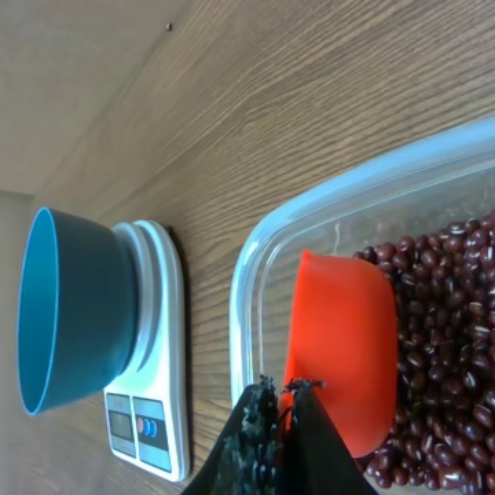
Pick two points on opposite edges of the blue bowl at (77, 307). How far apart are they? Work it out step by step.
Real size ≈ 13.8 cm
Edges: (72, 400), (83, 219)
Size in pixels = √((83 − 72)² + (400 − 219)²) = 181 px
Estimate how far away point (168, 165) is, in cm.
43.5
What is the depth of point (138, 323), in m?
0.35
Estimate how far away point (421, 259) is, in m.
0.17
